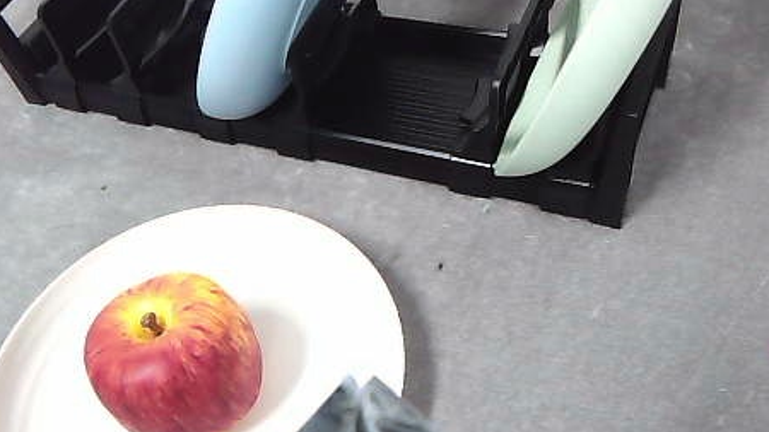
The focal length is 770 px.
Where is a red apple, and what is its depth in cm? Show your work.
Location: (173, 356)
Endpoints: (98, 397), (253, 327)
Span in the image = sqrt((253 - 98)**2 + (397 - 327)**2) = 170 px
Physical span ~ 7.0 cm
Distance = focal length * physical span / span in the image = 770 * 7.0 / 170 = 31.7 cm
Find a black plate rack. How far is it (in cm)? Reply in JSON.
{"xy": [381, 103], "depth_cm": 47.1}
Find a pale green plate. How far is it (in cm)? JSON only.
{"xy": [604, 9], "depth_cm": 27.3}
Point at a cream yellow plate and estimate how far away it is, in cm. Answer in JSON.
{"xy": [76, 412], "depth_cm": 37.6}
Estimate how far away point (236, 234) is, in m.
0.409
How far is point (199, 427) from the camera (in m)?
0.325
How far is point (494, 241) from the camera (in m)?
0.403
